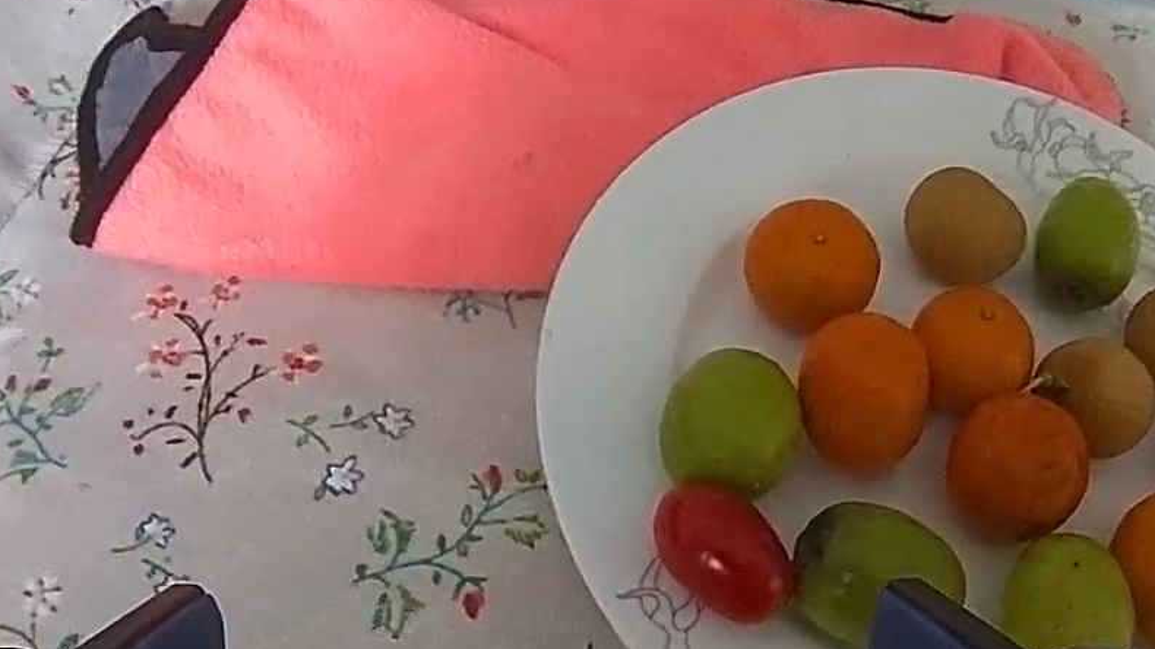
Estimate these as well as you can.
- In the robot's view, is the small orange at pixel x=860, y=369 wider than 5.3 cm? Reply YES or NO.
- NO
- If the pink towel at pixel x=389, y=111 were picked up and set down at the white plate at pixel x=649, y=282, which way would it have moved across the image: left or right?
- right
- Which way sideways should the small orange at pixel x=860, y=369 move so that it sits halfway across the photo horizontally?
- left
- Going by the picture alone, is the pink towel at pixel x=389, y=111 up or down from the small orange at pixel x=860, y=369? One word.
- up
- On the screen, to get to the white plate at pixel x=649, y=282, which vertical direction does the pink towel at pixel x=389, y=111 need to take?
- down
